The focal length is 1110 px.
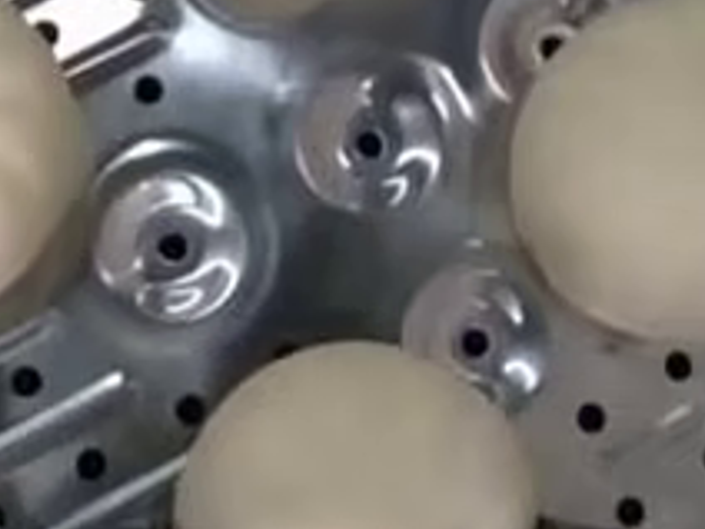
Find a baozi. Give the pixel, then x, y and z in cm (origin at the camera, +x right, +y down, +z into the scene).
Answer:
(354, 494), at (0.0, 4.8, 22.8)

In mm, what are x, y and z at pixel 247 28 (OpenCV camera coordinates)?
(-25, -55, 257)

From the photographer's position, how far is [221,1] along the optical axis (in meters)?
0.257

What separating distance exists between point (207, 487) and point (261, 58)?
98 mm

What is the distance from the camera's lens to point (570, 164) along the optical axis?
0.237m

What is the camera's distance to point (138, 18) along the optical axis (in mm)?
254

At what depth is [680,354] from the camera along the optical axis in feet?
0.852

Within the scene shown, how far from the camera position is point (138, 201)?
0.248 metres

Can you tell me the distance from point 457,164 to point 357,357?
0.171 feet

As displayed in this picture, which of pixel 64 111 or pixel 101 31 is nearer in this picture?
pixel 64 111

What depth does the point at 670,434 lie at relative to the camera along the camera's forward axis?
255 millimetres

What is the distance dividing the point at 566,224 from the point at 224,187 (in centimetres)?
7.7

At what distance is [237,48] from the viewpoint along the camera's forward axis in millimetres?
256

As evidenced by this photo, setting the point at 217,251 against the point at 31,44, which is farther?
the point at 217,251

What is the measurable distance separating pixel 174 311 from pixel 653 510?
0.118m

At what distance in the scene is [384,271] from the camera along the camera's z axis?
0.253m

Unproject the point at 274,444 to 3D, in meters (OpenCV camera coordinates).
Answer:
(-0.017, 0.038, 0.232)
